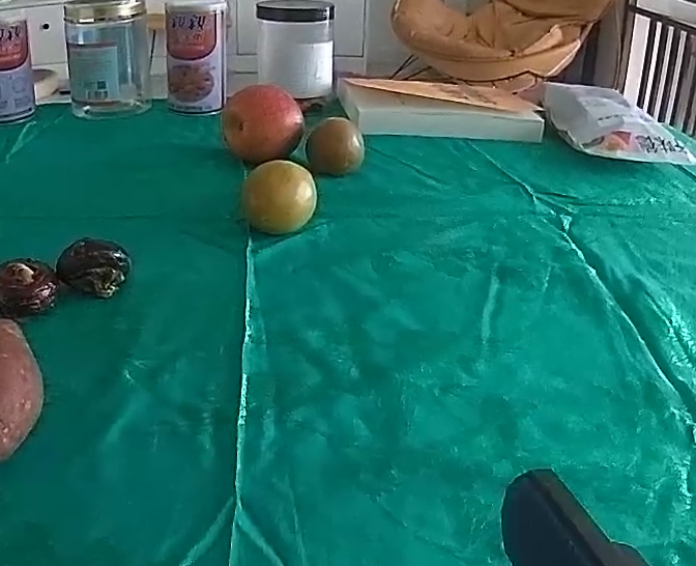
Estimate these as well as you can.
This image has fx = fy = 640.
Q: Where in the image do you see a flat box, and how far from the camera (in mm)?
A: 443,109, 638 millimeters
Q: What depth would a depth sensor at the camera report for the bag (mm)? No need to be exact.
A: 621
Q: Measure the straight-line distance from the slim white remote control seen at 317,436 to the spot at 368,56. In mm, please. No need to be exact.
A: no slim white remote control visible
